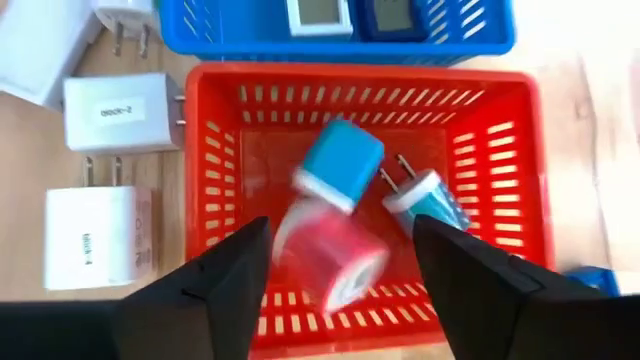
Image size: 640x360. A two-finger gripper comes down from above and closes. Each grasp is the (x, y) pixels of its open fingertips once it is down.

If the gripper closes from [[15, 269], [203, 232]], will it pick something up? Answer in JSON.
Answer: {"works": false, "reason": "blocked"}

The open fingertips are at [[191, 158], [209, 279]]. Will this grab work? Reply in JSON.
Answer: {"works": false, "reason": "misses"}

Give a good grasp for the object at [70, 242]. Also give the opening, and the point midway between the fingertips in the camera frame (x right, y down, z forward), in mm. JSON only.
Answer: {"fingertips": [[104, 170], [121, 296]], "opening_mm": 64, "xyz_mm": [-104, 28, 164]}

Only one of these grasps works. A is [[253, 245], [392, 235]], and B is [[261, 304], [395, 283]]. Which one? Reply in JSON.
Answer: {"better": "A", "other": "slips"}

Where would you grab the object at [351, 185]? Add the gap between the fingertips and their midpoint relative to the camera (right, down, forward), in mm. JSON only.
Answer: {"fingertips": [[275, 173], [390, 265]], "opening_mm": 74, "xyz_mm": [8, 21, 162]}

